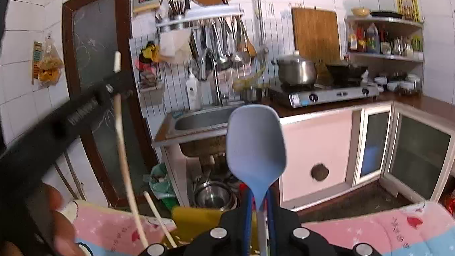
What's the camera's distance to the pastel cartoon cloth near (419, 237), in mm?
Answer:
264
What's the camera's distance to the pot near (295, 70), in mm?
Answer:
1139
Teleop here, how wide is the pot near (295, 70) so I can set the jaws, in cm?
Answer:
22.3
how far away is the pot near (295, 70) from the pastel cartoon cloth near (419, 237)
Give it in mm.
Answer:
1058
